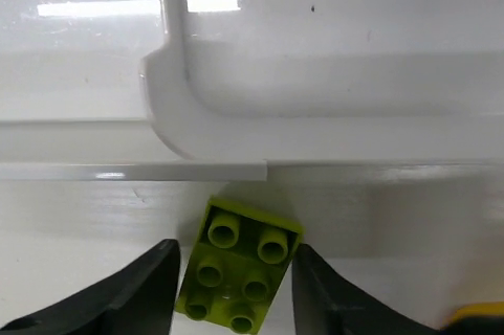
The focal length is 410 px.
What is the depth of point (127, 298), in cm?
9.2
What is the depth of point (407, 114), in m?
0.12
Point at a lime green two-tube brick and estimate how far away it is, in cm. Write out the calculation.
Pixel: (245, 245)
Edge pixels: (220, 325), (258, 209)
Apparent size = √((258 − 220)² + (325 − 209)²) = 122 px
Real size ≈ 4.5 cm
Depth = focal length × real size ÷ apparent size = 410 × 4.5 ÷ 122 = 15.1 cm
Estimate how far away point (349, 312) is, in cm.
8.3
